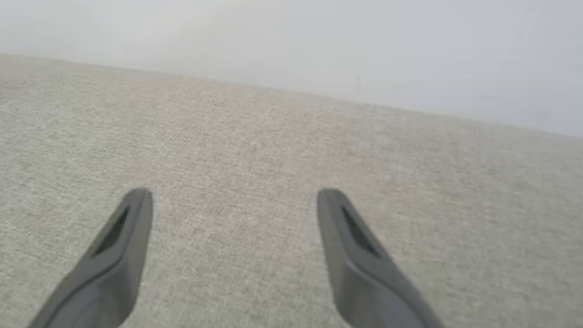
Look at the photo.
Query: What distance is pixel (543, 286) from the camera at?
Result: approximately 17.1 cm
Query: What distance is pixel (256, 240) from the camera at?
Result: approximately 17.5 cm
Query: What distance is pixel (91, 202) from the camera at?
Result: approximately 18.6 cm
